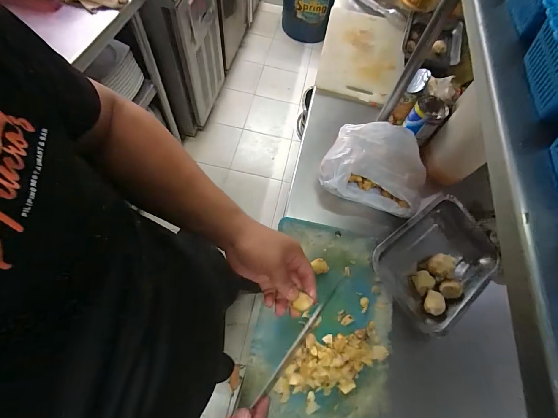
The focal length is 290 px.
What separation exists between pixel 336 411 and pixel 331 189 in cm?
38.0

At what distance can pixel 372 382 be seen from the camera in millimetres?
479

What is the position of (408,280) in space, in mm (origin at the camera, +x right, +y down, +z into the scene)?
(248, 137, 550)

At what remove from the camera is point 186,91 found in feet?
4.168

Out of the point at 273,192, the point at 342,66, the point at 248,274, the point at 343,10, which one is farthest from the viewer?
the point at 273,192

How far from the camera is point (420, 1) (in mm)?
903

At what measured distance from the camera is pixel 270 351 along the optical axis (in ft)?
1.590

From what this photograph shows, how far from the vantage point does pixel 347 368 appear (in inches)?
18.70

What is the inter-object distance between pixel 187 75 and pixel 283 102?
2.172 ft

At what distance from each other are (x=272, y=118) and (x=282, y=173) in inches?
14.25

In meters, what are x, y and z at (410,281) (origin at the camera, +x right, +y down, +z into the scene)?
(0.253, 0.137, 0.549)

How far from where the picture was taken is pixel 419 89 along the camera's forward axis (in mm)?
618

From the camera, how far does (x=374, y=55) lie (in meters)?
0.810

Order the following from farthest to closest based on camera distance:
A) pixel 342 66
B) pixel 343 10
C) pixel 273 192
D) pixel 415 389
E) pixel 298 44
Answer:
pixel 298 44, pixel 273 192, pixel 343 10, pixel 342 66, pixel 415 389

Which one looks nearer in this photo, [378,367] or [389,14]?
[378,367]

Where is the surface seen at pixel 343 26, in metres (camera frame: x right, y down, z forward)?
(0.197, -0.557, 0.852)

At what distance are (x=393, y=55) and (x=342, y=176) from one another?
0.482 m

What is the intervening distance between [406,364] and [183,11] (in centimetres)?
119.2

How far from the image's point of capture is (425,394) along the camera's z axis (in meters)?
0.466

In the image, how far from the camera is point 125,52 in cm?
102.3

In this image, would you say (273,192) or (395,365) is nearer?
(395,365)

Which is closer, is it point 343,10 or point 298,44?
point 343,10

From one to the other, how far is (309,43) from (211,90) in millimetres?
929
